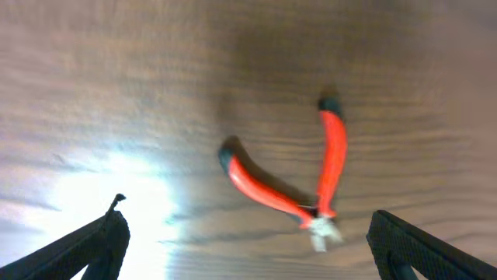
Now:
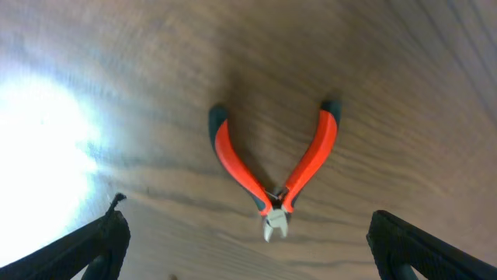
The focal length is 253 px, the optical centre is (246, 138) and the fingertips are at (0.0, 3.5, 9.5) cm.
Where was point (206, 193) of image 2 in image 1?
[247, 224]
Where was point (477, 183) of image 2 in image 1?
out of view
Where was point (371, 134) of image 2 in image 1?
[386, 110]
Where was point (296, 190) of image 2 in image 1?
[329, 193]
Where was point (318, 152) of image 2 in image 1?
[333, 150]
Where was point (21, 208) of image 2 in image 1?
out of view
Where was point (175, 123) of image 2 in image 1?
[193, 174]
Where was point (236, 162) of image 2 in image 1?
[257, 187]
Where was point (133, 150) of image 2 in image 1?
[168, 209]
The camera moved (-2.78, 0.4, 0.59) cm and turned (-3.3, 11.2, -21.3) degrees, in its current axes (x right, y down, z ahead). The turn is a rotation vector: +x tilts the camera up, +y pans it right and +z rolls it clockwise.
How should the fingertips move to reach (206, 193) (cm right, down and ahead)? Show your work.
Same point in image 1: (247, 224)
Lens distortion: small
With the camera's turn undone = (247, 224) rotated by (3.3, -11.2, 21.3) degrees = (169, 196)
Shift in x = 169 - 206 = -37 px
Pixels from centre = 169 - 246 = -77 px
Depth = (focal length * move right - pixels from centre * move ahead) / shift = (253 * (-2.78) - (-77) * 0.59) / (-37) = (-703.34 - (-45.43)) / (-37) = -657.91 / (-37) = 17.8 cm
Right of the camera = (x - centre x) * depth / focal length = (206 - 246) * 17.8 / 253 = -2.8 cm
Down from the camera = (y - centre y) * depth / focal length = (193 - 138) * 17.8 / 253 = 3.9 cm
Offset = (right, down, depth) - fingertips = (-2.8, 3.9, 17.8) - (0.0, 3.5, 9.5) = (-2.8, 0.4, 8.3) cm
Between the fingers? no
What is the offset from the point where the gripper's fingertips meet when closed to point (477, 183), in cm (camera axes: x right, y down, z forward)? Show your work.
Same point in image 1: out of view, so can't triangulate
Depth by eye ~ 22.2 cm
Right of the camera ~ 20.5 cm
Down from the camera ~ 3.9 cm
Offset = (right, down, depth) - fingertips = (20.5, 3.9, 22.2) - (0.0, 3.5, 9.5) = (20.5, 0.4, 12.7) cm
Between the fingers? no
